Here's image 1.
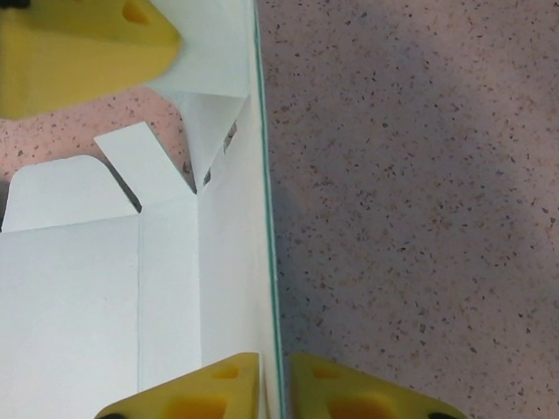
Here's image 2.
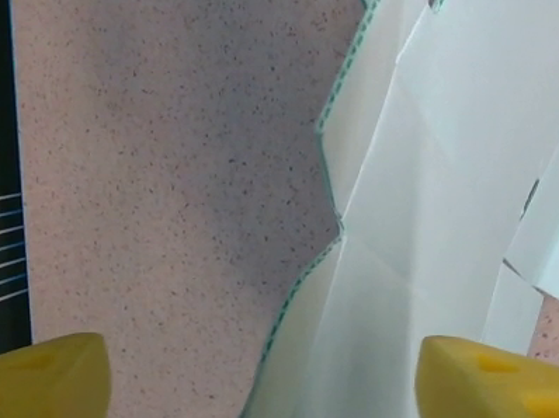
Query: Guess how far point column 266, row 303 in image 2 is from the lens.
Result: 44cm
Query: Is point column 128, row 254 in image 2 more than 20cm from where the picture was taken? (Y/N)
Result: Y
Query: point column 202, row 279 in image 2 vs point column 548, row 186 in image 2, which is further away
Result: Point column 202, row 279 in image 2
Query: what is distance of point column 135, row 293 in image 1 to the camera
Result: 22cm
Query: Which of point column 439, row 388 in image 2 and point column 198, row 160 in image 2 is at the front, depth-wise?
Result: Point column 439, row 388 in image 2
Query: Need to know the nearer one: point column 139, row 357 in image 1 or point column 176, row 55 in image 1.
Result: Point column 176, row 55 in image 1
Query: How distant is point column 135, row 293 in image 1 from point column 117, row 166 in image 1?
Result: 7cm
